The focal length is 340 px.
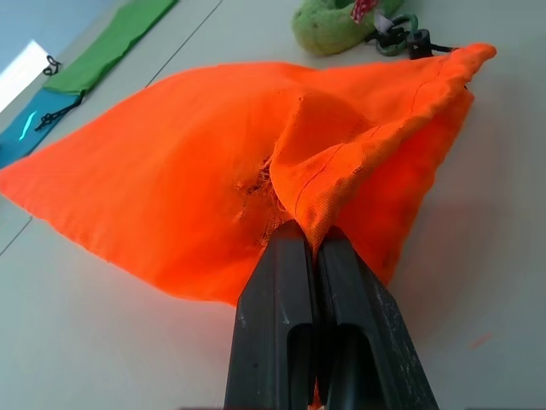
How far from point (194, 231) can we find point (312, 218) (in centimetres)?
5.6

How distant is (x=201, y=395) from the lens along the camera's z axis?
0.113 meters

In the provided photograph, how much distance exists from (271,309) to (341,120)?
0.077m

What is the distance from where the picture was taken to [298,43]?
0.205 meters

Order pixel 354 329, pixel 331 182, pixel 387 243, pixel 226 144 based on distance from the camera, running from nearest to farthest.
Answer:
pixel 354 329 → pixel 331 182 → pixel 387 243 → pixel 226 144

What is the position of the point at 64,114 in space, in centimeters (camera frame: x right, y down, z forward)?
(-23.2, -10.3, 37.3)

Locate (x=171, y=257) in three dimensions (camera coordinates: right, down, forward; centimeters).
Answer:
(-3.7, 1.9, 12.3)

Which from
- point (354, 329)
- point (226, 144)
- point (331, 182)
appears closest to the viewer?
point (354, 329)

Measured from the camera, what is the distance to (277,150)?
0.357 feet

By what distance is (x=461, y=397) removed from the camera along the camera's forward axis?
8.2 centimetres

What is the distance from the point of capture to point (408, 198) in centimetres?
11.1

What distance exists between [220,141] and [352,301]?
0.086 m

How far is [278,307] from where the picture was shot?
63mm

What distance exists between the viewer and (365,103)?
0.433ft

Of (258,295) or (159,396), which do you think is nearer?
(258,295)

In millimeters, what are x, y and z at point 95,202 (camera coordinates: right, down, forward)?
(-82, -2, 156)

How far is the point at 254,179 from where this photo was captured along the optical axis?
121 millimetres

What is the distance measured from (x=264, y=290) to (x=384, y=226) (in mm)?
56

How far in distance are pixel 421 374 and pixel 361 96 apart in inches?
4.31

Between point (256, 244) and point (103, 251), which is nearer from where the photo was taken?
point (256, 244)

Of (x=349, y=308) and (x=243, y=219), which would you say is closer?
(x=349, y=308)

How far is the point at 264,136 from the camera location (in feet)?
0.410

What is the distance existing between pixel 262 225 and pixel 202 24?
0.935 feet
